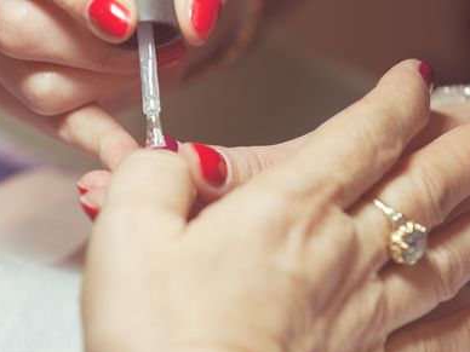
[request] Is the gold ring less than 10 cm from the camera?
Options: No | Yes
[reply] No
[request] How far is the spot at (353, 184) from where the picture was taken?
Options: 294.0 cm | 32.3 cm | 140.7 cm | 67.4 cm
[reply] 32.3 cm
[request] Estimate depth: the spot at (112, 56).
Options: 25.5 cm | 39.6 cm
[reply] 39.6 cm
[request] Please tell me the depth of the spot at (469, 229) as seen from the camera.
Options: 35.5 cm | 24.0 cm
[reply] 35.5 cm
